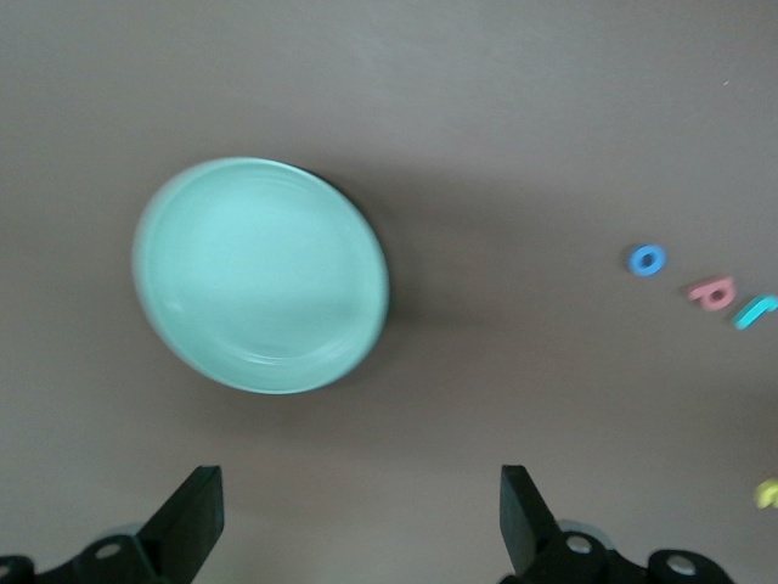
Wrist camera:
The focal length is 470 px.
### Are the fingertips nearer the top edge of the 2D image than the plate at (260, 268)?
No.

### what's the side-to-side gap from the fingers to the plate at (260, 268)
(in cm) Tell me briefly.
Should be 9.9 cm left.

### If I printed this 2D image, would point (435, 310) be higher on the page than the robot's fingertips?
Yes.

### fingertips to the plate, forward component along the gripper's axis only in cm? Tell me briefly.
Approx. 23.2 cm.

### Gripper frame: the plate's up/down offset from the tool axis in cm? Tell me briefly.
6.6 cm up.

